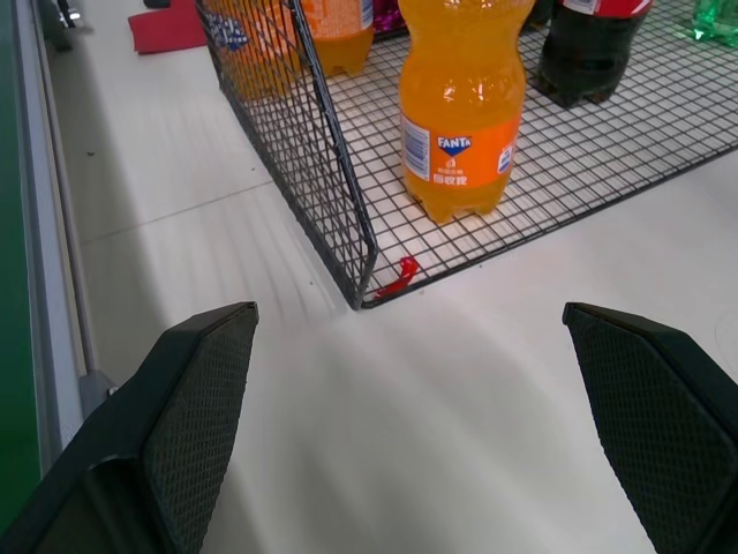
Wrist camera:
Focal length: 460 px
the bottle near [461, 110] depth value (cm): 21.2
